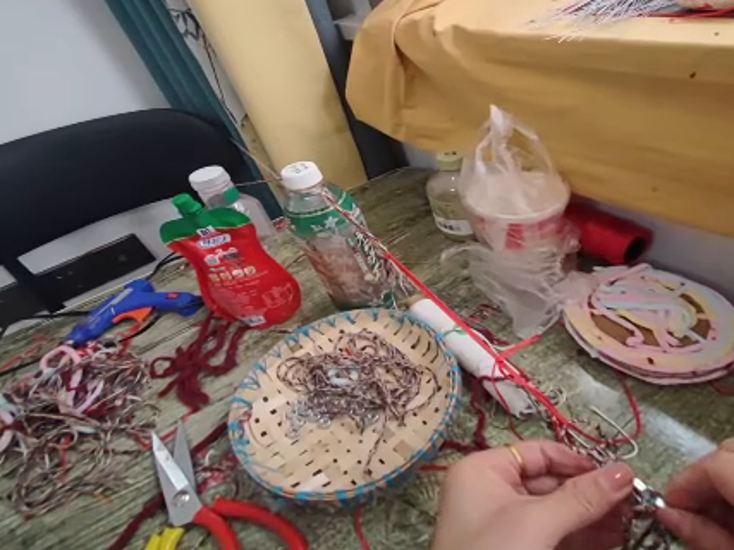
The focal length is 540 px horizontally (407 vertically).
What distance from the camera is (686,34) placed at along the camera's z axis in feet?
0.988

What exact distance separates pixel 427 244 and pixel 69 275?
67.3 centimetres

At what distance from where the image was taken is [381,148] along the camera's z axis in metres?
0.767

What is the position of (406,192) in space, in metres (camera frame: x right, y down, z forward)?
(0.055, -0.148, 0.738)

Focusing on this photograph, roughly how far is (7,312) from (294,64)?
0.762 m

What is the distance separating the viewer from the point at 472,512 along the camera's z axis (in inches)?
10.97

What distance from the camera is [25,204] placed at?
2.593ft

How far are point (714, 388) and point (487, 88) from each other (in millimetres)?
357

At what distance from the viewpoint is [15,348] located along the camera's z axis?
2.231 ft

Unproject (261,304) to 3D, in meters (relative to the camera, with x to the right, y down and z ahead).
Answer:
(-0.103, 0.034, 0.574)

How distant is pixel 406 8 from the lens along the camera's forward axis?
1.616ft

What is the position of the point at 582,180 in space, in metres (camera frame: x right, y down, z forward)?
(0.192, -0.108, 0.465)

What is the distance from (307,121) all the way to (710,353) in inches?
20.41

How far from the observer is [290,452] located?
48.3cm

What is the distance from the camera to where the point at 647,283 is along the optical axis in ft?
1.641

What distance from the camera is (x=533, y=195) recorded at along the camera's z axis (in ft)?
1.459
